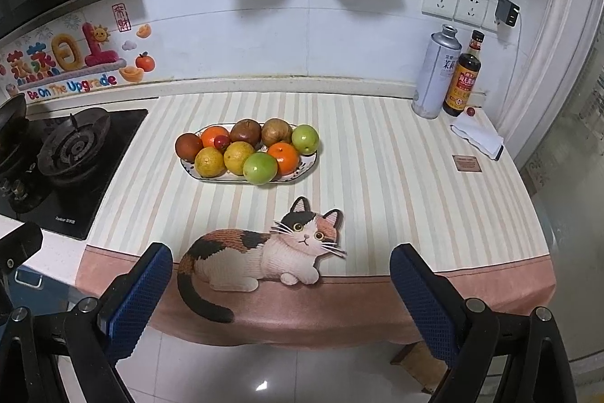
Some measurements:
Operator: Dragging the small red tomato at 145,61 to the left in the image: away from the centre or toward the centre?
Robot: away from the centre
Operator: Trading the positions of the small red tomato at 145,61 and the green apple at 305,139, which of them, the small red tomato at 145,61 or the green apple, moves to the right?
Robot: the small red tomato
